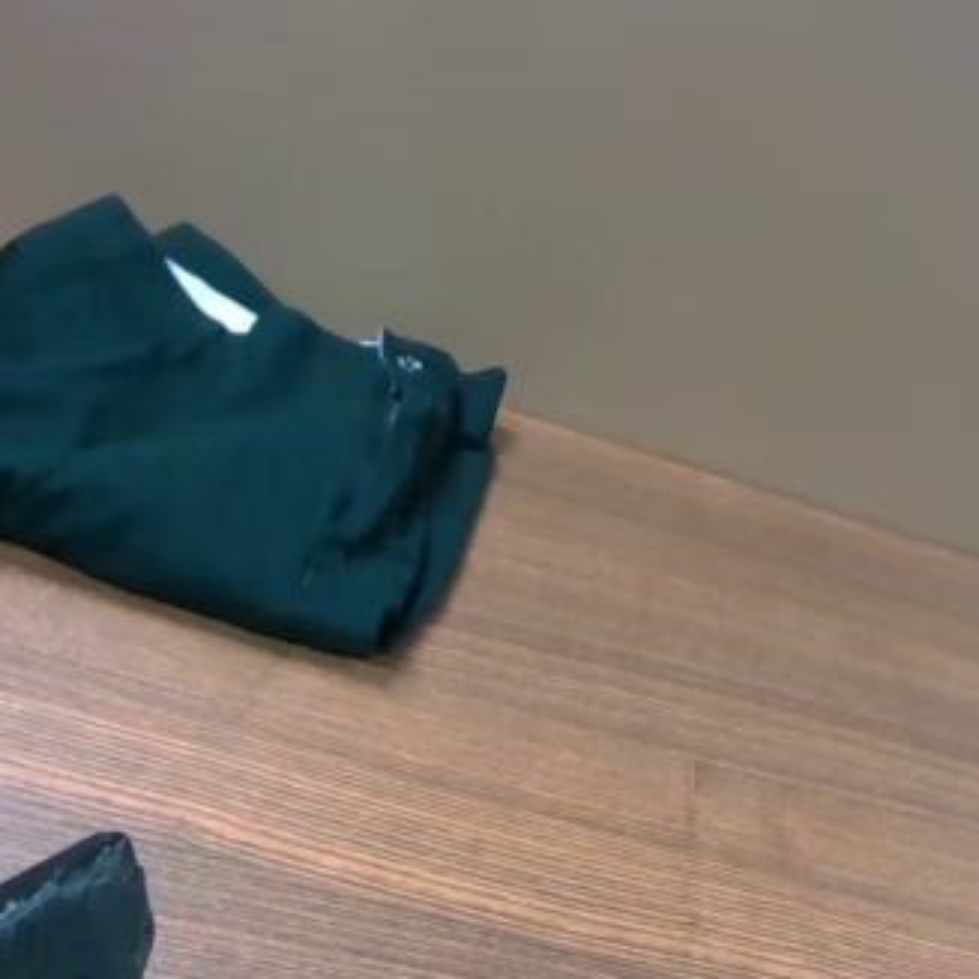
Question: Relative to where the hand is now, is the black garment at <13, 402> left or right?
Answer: left

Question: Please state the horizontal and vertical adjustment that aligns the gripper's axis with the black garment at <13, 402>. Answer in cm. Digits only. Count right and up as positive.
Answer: (-25.0, -5.0)

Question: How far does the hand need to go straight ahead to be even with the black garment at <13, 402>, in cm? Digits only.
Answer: 30.7

